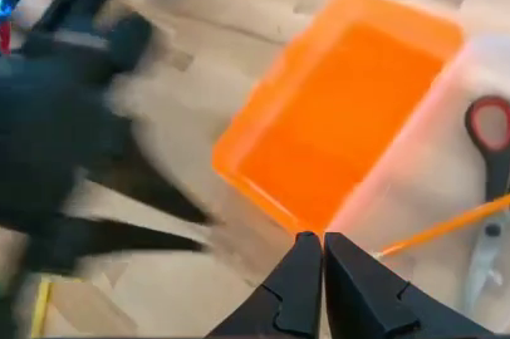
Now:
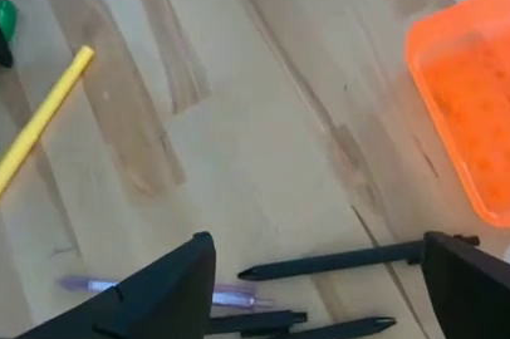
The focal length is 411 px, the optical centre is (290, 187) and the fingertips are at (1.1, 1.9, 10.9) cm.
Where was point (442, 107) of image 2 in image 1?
[261, 185]
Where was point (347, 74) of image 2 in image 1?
[204, 198]
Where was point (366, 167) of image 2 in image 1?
[239, 250]
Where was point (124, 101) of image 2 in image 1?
[80, 299]
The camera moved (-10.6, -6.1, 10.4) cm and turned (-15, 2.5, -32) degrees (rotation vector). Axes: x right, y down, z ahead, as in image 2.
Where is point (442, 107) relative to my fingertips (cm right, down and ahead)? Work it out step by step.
Same point in image 1: (261, 185)
Lens distortion: small
With the camera's turn undone = (261, 185) rotated by (15, -2.5, 32) degrees = (278, 59)
Parallax in x = 278 − 442 = -164 px
Pixels from centre = 278 − 290 = -12 px
Depth = (focal length × move right − pixels from centre × move ahead) / parallax = (411 × (-10.6) − (-12) × 10.4) / (-164) = (-4356.6 − (-124.8)) / (-164) = -4231.8 / (-164) = 25.8 cm
Right of the camera = (x − centre x) × depth / focal length = (442 − 290) × 25.8 / 411 = 9.5 cm
Down from the camera = (y − centre y) × depth / focal length = (107 − 187) × 25.8 / 411 = -5.0 cm
From the fingertips = (right, down, depth) − fingertips = (9.5, -5.0, 25.8) − (1.1, 1.9, 10.9) = (8.4, -6.9, 14.9) cm
Between the fingers? no
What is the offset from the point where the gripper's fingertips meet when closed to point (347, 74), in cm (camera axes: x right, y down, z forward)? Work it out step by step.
Same point in image 1: (204, 198)
Lens distortion: small
With the camera's turn undone = (204, 198) rotated by (15, -2.5, 32) degrees = (220, 38)
Parallax in x = 220 − 347 = -127 px
Pixels from centre = 220 − 290 = -70 px
Depth = (focal length × move right − pixels from centre × move ahead) / parallax = (411 × (-10.6) − (-70) × 10.4) / (-127) = (-4356.6 − (-728)) / (-127) = -3628.6 / (-127) = 28.6 cm
Right of the camera = (x − centre x) × depth / focal length = (347 − 290) × 28.6 / 411 = 4.0 cm
Down from the camera = (y − centre y) × depth / focal length = (74 − 187) × 28.6 / 411 = -7.9 cm
From the fingertips = (right, down, depth) − fingertips = (4.0, -7.9, 28.6) − (1.1, 1.9, 10.9) = (2.9, -9.8, 17.7) cm
Between the fingers? no
